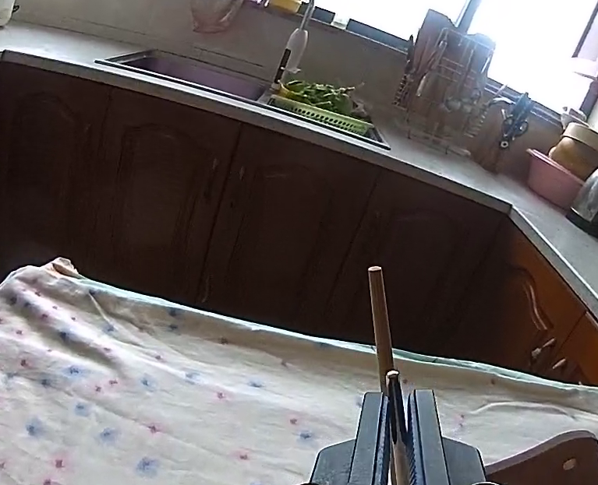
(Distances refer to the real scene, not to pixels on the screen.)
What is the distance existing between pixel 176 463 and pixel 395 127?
140.1cm

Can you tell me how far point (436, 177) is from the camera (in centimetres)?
117.4

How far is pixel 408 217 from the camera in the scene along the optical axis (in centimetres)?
122.4

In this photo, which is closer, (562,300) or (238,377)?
(238,377)

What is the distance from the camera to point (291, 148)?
3.792 feet

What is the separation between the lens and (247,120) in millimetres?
1126

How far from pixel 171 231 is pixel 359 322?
0.594 m

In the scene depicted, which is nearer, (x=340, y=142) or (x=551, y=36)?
(x=340, y=142)

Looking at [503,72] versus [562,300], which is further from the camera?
[503,72]

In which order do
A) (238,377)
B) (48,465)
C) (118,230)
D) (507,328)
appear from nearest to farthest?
(48,465) → (238,377) → (507,328) → (118,230)

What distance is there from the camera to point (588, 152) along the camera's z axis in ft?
4.533

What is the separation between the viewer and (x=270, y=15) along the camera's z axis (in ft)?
4.954

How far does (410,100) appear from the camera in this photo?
4.851 ft

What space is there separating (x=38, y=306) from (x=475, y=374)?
454 mm

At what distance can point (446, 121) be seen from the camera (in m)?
1.493

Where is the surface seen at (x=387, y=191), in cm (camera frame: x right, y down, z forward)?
(22.1, -12.9, 119.7)

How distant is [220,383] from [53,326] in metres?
0.158

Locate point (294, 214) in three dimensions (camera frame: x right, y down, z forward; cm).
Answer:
(-1.3, -7.2, 123.9)

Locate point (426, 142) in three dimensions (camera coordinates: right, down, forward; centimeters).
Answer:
(41.0, -33.7, 153.0)

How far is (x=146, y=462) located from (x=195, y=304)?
3.570 feet

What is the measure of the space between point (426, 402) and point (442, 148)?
5.036 ft

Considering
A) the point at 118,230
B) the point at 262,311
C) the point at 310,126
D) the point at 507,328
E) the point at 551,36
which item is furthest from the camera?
the point at 551,36

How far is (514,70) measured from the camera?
1750mm
